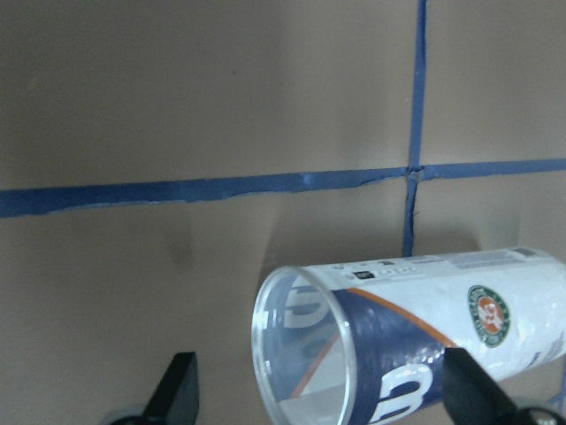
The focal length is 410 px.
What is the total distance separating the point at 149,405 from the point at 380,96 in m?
0.201

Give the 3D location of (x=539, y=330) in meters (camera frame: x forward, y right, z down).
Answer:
(0.222, 0.138, 0.063)

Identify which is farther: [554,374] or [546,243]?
[554,374]

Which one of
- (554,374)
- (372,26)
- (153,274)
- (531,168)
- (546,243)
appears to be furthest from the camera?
(554,374)

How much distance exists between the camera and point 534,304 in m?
0.224

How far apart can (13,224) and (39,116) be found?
4.3 cm

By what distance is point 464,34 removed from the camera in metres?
0.270

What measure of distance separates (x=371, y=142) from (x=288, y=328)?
11.8cm

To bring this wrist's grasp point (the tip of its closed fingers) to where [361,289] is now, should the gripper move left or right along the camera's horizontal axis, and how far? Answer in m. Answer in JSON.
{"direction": "right", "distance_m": 0.020}

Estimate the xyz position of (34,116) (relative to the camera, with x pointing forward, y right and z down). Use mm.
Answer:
(159, -98, -38)

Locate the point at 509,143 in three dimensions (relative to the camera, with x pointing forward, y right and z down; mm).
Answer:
(311, 171, -53)

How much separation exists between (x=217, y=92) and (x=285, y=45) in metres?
0.044

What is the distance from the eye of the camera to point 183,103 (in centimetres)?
18.6

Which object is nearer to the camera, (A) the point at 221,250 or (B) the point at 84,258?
(B) the point at 84,258

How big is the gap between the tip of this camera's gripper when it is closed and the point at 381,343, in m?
0.027

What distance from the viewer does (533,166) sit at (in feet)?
1.085

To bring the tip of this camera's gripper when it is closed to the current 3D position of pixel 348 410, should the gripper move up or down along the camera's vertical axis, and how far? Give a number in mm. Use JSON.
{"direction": "down", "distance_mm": 19}

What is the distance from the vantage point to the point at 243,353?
22.1 cm

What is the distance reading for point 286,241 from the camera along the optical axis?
0.734 feet

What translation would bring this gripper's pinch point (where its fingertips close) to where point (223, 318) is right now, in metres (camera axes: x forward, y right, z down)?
(0.051, -0.044, -0.004)

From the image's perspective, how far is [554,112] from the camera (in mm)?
335

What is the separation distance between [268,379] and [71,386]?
92mm

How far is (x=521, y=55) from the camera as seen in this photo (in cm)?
30.2

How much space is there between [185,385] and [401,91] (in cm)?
20.3

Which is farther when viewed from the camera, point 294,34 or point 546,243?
point 546,243

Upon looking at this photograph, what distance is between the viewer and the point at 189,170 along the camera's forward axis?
19.2cm

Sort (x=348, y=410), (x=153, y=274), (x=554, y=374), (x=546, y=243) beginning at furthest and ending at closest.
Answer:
(x=554, y=374) > (x=546, y=243) > (x=153, y=274) > (x=348, y=410)
